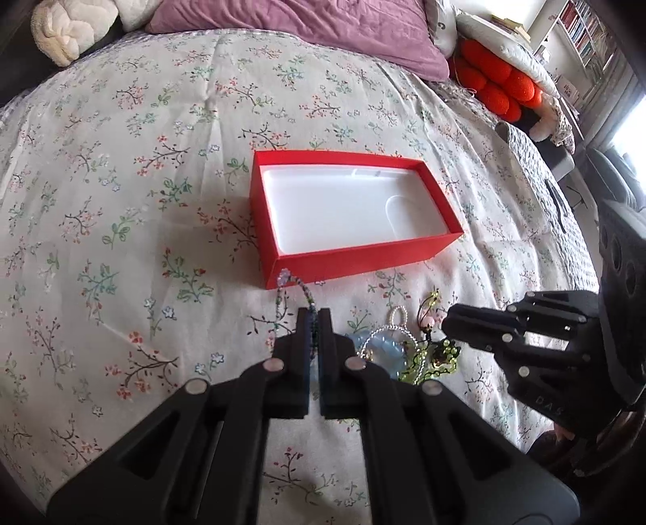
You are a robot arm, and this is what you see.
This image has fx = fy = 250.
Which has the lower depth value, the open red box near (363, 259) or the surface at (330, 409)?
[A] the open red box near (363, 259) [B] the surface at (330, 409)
[B]
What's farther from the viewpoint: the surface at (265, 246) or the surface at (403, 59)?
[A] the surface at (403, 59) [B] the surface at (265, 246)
[A]
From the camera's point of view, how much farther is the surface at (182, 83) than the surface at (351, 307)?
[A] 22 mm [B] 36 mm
[B]
